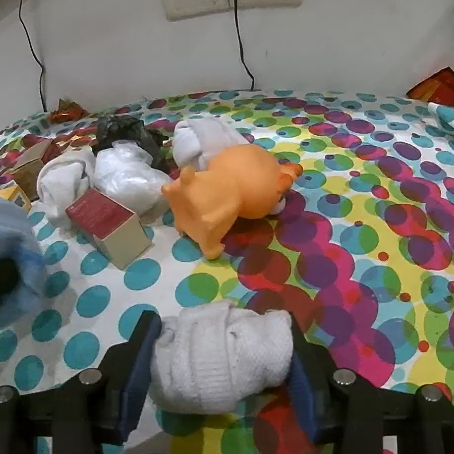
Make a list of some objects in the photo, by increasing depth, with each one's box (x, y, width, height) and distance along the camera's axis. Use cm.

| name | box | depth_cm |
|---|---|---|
| orange toy animal | [162, 144, 141, 115] | 17.1 |
| red and beige box | [66, 190, 86, 80] | 17.7 |
| white plastic bag | [93, 140, 78, 75] | 20.6 |
| red and beige box | [9, 139, 52, 62] | 26.0 |

